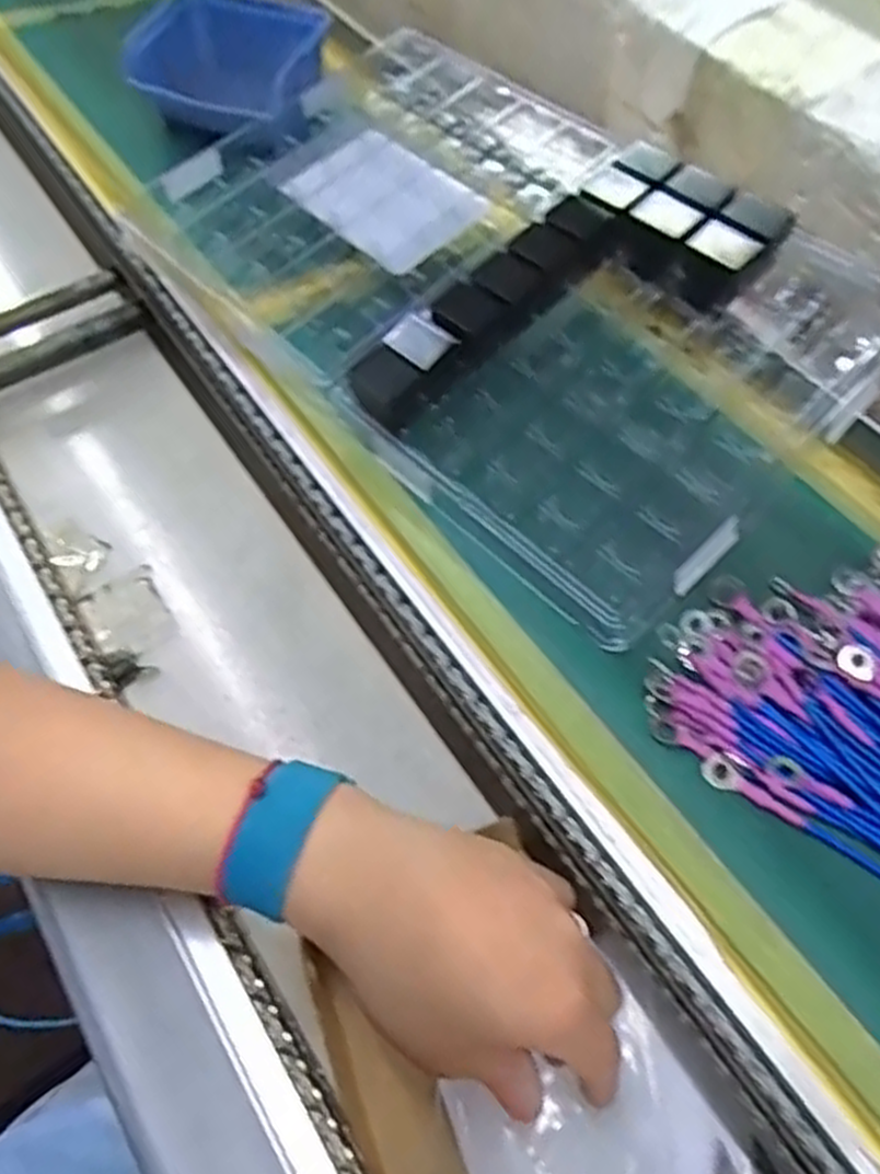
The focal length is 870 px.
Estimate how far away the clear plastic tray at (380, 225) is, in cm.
45.6
